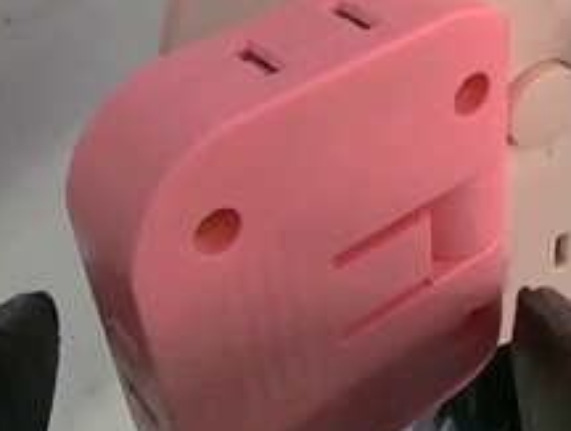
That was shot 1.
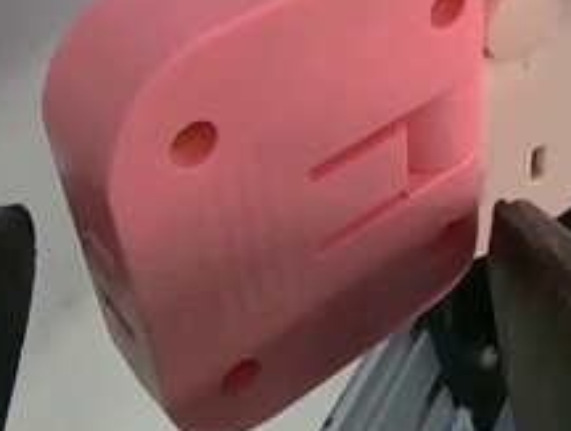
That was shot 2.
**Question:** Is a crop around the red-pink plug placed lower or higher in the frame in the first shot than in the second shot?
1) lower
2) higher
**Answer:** 1)

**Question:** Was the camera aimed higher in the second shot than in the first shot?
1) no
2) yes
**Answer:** 1)

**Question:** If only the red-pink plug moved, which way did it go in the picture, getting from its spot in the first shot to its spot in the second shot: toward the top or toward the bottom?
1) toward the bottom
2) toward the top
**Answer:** 2)

